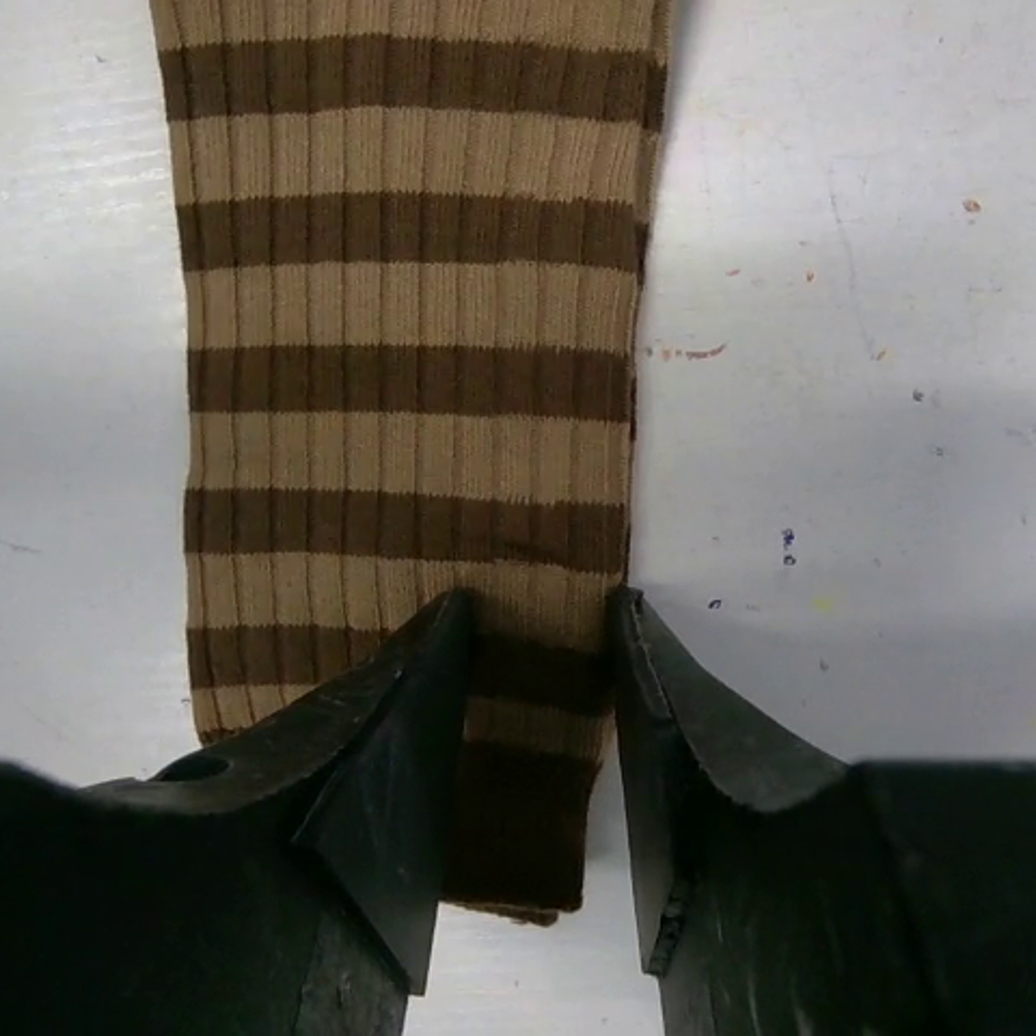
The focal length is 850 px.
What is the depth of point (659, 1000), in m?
0.086
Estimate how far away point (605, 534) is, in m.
0.144
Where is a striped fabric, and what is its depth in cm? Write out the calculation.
Location: (415, 178)
Endpoints: (193, 459), (629, 459)
Size in the image = 629 - 193 = 436 px
Real size ≈ 7.8 cm
Depth = focal length · real size / size in the image = 850 · 7.8 / 436 = 15.2 cm
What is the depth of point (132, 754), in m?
0.163
